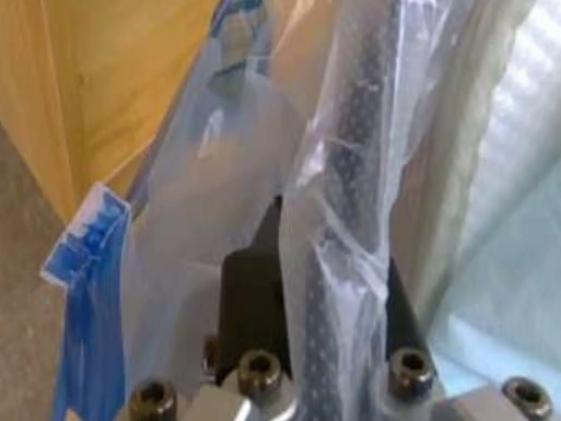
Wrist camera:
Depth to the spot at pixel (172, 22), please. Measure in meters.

0.481

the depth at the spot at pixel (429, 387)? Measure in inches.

3.9

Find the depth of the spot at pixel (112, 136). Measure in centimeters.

43.0

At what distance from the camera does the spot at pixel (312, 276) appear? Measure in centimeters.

10.8

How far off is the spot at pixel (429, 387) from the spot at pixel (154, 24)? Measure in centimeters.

42.9

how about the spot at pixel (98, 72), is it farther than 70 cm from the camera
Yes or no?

no

